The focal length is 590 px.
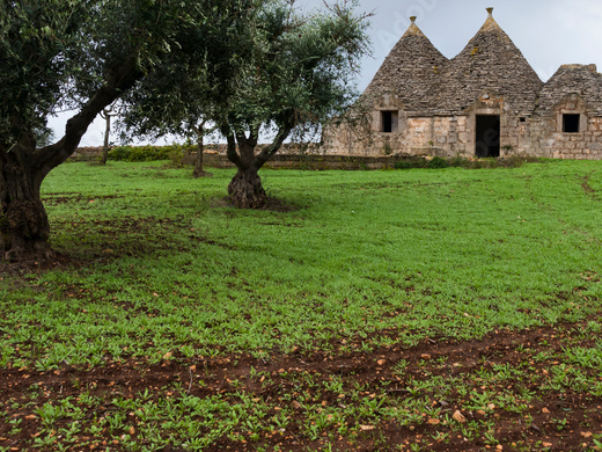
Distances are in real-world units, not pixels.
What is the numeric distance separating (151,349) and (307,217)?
8784 mm

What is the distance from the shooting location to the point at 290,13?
16396mm

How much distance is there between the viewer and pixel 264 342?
7.16m

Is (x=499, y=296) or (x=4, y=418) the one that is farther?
(x=499, y=296)

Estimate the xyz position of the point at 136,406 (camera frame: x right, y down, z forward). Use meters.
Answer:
(-1.49, 1.64, 5.81)

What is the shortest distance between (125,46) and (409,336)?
6327mm

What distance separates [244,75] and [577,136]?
80.0ft

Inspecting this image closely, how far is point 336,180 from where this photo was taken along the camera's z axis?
23.1 meters

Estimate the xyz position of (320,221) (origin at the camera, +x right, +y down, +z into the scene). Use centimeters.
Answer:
(52, -13, 1483)

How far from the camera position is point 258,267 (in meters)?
10.5

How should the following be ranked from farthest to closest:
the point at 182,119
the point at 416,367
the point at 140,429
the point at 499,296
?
the point at 182,119
the point at 499,296
the point at 416,367
the point at 140,429

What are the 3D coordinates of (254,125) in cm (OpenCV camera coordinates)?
(-125, -278, 1614)

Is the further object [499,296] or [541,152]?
[541,152]

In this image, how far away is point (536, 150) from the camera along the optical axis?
29.8 meters

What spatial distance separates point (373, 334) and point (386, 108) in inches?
1029

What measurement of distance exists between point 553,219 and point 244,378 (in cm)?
1143

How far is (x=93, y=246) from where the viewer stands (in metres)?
11.6

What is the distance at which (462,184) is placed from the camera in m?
21.0

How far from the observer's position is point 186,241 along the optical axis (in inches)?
489

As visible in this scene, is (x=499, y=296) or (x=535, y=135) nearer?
(x=499, y=296)

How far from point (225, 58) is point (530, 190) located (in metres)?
13.4

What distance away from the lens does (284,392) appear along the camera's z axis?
6.03 meters

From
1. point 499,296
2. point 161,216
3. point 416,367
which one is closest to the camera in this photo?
point 416,367
